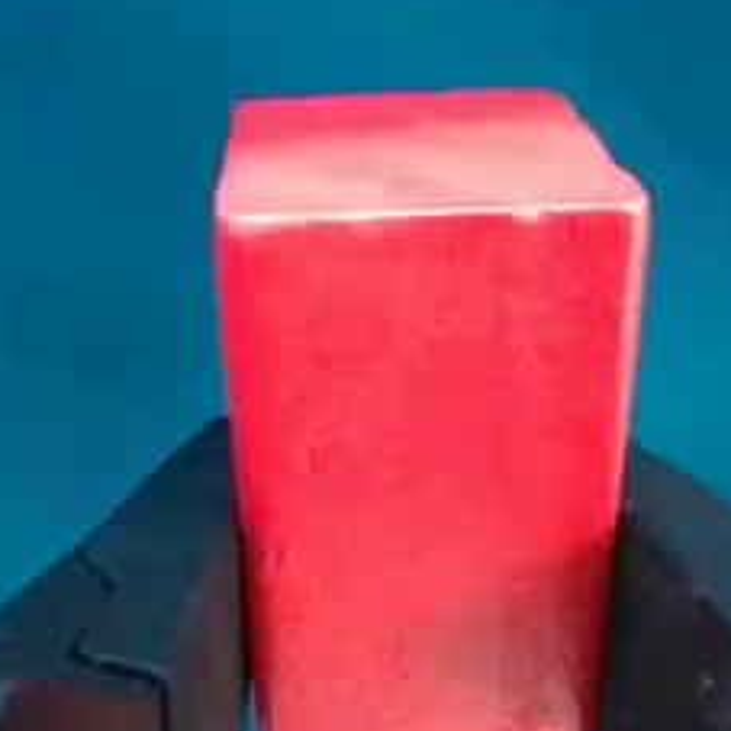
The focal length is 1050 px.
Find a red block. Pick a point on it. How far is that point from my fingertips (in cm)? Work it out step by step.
Where the fingertips would meet: at (401, 461), depth ≈ 10.9 cm
Red block: at (433, 217), depth ≈ 7.0 cm
Forward = object depth - fingertip depth = 7.0 - 10.9 = -3.9 cm
Right of the fingertips ≈ -0.2 cm
Down from the fingertips ≈ -2.3 cm
Total distance = √(forward² + right² + down²) = √((-3.9)² + (-0.2)² + (-2.3)²) = 4.5 cm
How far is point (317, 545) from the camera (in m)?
0.080
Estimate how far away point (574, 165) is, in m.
0.077
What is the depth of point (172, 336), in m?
0.145
